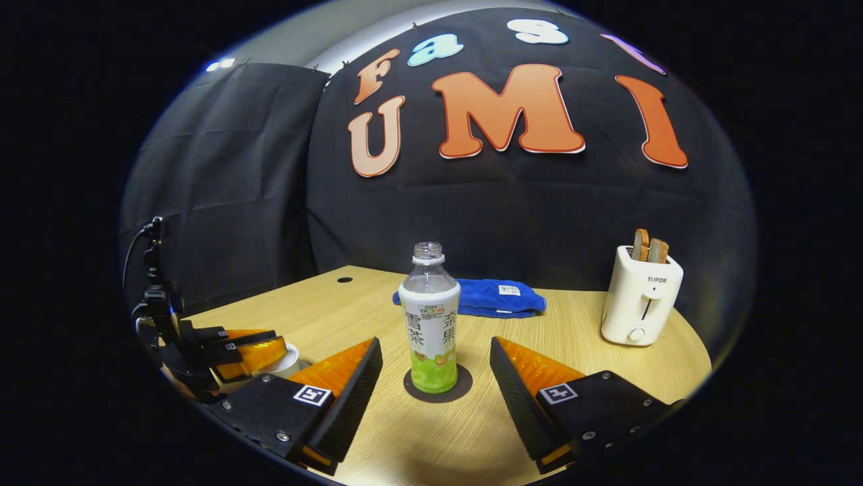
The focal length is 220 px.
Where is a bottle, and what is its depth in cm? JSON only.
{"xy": [429, 289], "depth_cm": 17.1}
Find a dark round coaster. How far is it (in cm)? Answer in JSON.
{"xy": [450, 395], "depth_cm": 20.1}
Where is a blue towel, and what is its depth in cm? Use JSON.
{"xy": [501, 299], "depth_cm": 41.0}
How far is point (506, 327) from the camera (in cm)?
35.4
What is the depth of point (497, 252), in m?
0.49
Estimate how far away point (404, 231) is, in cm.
61.4
